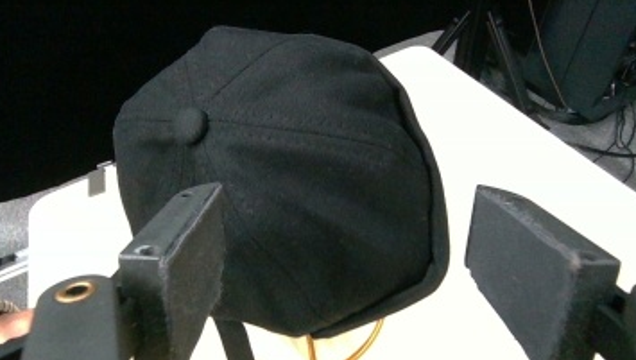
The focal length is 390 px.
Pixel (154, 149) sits 17.1 cm from the camera.
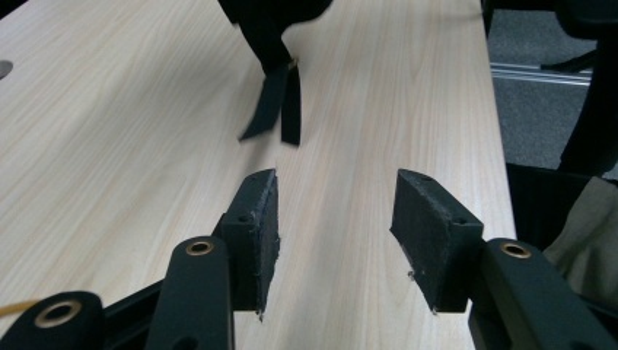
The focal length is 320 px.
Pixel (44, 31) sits 38.9 cm from the camera.
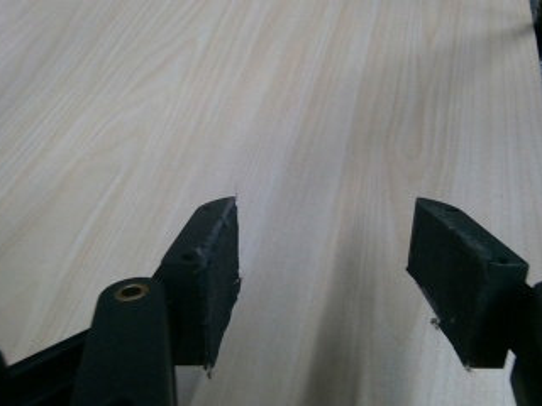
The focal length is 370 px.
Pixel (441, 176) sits 18.2 cm from the camera.
